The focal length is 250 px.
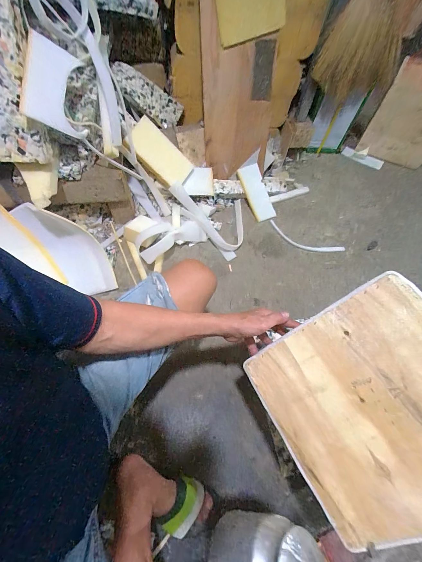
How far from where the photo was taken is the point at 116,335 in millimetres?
374

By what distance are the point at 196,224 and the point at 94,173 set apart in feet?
1.234

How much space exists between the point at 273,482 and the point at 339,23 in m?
1.336

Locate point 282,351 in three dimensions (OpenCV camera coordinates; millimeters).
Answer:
(129, 130, 458)

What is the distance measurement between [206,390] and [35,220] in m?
0.732

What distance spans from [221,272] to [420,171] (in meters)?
1.190

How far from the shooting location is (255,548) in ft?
0.951

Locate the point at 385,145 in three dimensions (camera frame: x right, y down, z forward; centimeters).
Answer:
(88.8, -69.0, 128.9)

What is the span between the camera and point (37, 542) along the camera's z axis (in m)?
0.320

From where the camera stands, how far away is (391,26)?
38.06 inches

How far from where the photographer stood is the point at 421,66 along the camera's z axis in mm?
1218

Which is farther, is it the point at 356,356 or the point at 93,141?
the point at 93,141

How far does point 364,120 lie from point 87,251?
1.484 meters

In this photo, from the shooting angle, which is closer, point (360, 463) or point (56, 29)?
point (360, 463)

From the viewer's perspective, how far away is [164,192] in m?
0.955

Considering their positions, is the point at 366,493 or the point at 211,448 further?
the point at 211,448

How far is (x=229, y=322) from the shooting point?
445 millimetres

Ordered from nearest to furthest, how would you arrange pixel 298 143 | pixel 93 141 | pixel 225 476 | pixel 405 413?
pixel 405 413, pixel 225 476, pixel 93 141, pixel 298 143

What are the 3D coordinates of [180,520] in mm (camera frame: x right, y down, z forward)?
(-65, 506, 519)

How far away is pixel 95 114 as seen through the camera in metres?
0.730

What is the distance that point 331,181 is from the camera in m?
1.221

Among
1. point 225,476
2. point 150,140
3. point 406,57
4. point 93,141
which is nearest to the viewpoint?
point 225,476

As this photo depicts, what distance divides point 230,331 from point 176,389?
346 millimetres
